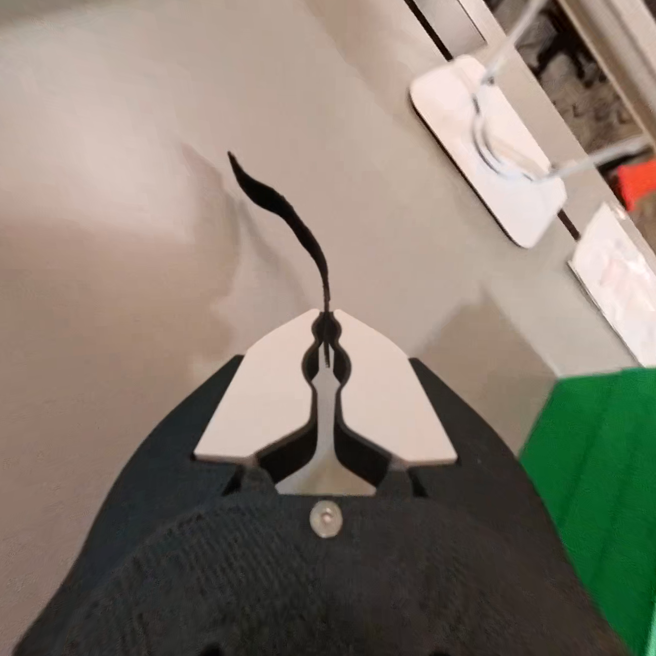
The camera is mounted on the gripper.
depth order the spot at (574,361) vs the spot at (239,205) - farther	The spot at (574,361)
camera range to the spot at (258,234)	19.9 cm
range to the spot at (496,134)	32.4 cm
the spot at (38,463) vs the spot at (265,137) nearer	The spot at (38,463)
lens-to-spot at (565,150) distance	40.5 cm
